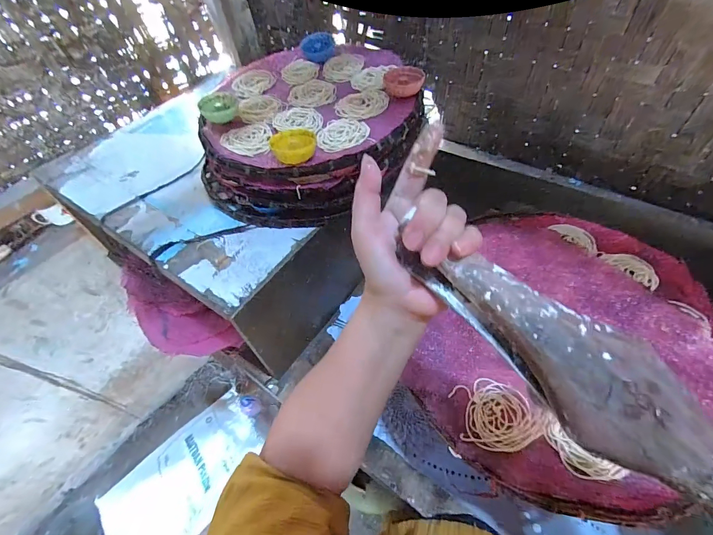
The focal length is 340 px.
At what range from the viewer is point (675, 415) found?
0.585 feet

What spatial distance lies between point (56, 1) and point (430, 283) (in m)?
1.075

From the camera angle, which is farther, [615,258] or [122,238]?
[122,238]

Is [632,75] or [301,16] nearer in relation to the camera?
[632,75]

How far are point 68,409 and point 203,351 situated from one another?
770 millimetres

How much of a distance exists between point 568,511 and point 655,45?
0.664m

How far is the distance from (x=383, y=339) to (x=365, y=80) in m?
0.479

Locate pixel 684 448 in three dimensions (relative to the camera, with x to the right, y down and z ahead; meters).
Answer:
(0.166, 0.092, 0.173)

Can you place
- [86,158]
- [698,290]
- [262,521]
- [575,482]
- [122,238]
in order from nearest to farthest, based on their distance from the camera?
[262,521]
[575,482]
[698,290]
[122,238]
[86,158]

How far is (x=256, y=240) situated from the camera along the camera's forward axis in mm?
515

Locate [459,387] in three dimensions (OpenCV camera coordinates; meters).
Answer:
(0.115, 0.134, 0.380)

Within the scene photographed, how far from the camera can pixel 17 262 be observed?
80.3cm

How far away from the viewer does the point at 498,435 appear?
0.345 metres

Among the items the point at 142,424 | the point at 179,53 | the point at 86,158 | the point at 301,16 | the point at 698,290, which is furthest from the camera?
the point at 142,424

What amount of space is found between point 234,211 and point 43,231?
710 millimetres

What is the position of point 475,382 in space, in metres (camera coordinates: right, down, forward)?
(0.132, 0.128, 0.380)

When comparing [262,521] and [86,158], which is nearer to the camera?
[262,521]

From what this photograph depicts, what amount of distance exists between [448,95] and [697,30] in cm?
41.6

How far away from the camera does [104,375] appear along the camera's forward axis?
1.096m

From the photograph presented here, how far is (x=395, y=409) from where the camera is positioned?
57.1 centimetres

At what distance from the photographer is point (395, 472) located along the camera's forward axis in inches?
20.47

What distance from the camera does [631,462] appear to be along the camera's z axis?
0.596 ft

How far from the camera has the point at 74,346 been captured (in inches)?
37.72
